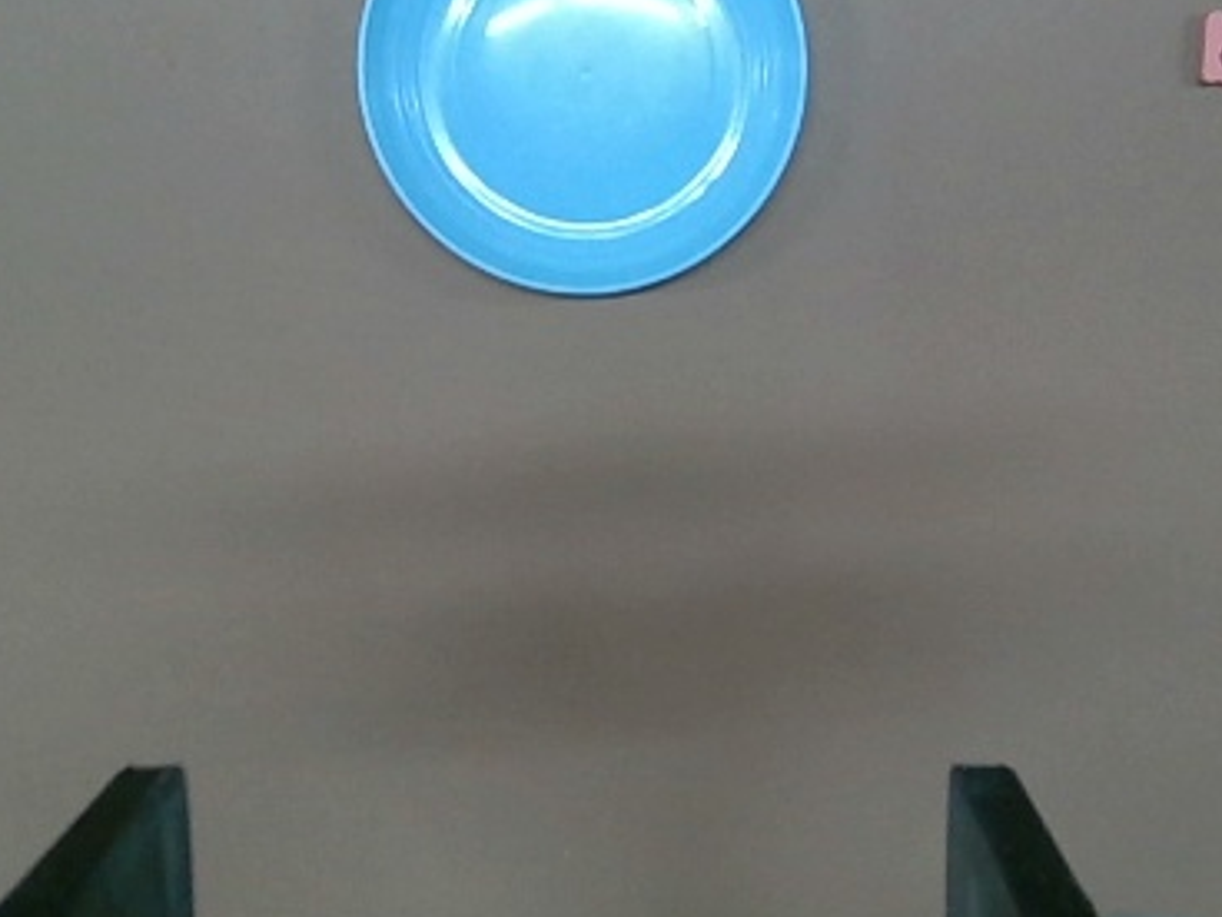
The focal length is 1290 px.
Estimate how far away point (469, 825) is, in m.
0.635
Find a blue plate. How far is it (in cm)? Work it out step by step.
Position in the image: (582, 61)
Edge pixels: (360, 68), (805, 68)
Size in pixels = 805 - 360 = 445 px
Physical size ≈ 19.7 cm
Depth = focal length · physical size / size in pixels = 1290 · 19.7 / 445 = 57.1 cm
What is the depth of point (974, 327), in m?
0.607
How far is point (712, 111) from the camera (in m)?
0.584
